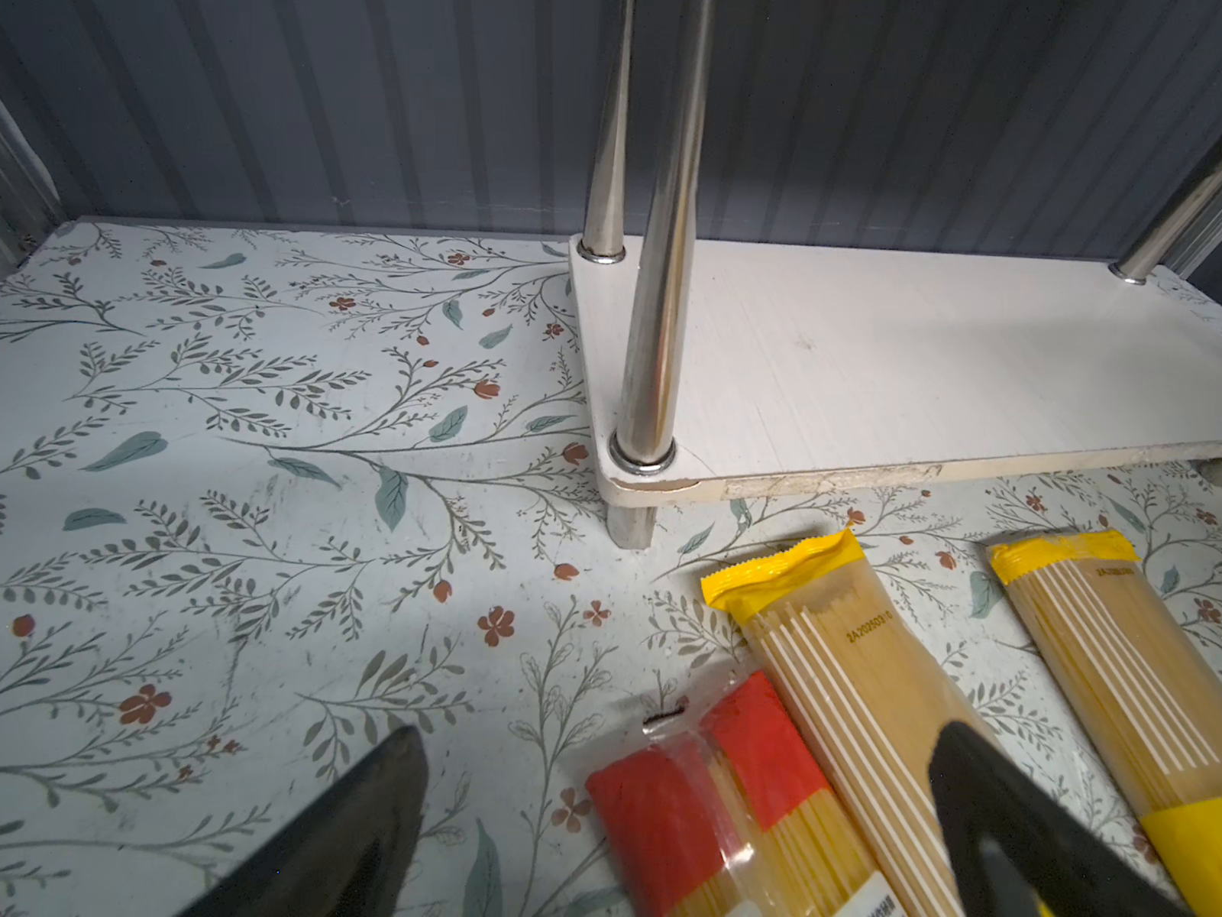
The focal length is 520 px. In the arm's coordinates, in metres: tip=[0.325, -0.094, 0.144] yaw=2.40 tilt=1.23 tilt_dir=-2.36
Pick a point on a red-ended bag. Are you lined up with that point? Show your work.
Red-ended bag: pixel (699, 793)
Spot straight below the gripper: (627, 863)
Error right in the picture ~ 0.023 m
Error up in the picture ~ 0.016 m
Picture right, in the arm's axes = (cos(yaw), sin(yaw)) = (cos(2.40), sin(2.40)) = (-0.737, 0.675)
Picture up, in the arm's axes = (-sin(yaw), cos(yaw)) = (-0.675, -0.737)
Move = error right * picture right + error up * picture up = 0.023 * (-0.737, 0.675) + 0.016 * (-0.675, -0.737) = (-0.028, 0.004) m
New position = tip + move = (0.325, -0.094) + (-0.028, 0.004) = (0.297, -0.090) m
Length of the move = sqrt((-0.028)**2 + 0.004**2) = 0.028 m
Lined up (within 0.02 m)? 0.028 >= 0.02, so no
